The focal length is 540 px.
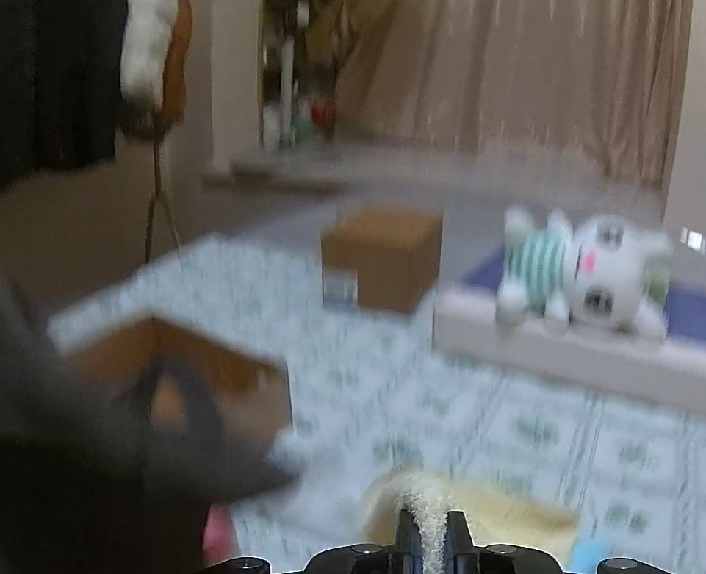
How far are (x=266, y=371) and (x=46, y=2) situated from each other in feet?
3.214

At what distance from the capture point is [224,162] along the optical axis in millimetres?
1945

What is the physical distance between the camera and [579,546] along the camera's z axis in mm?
337

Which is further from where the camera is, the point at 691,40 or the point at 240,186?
the point at 240,186

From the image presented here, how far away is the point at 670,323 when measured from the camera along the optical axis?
1.832ft

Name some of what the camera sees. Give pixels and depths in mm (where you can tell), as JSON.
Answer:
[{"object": "grey sock", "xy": [27, 384]}, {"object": "open cardboard box", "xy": [225, 370], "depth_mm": 519}, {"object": "fuzzy cream-yellow sock", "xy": [431, 509], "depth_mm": 122}]

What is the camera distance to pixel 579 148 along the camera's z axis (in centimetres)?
199.7

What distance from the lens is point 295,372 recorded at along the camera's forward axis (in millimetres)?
587

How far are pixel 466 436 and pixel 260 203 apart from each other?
149.1 centimetres

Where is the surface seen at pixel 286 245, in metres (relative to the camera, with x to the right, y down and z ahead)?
(-0.116, -0.074, 0.965)

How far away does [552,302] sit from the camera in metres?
0.550

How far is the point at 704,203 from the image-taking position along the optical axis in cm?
116.9

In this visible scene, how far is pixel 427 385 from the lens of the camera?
556 mm

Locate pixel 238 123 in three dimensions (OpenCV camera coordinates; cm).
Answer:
(-43.4, -61.7, 197.0)

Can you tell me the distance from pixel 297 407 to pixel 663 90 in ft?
5.990

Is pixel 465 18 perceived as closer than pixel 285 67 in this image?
No

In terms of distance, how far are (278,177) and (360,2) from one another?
67.3 cm

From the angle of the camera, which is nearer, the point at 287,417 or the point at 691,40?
the point at 287,417
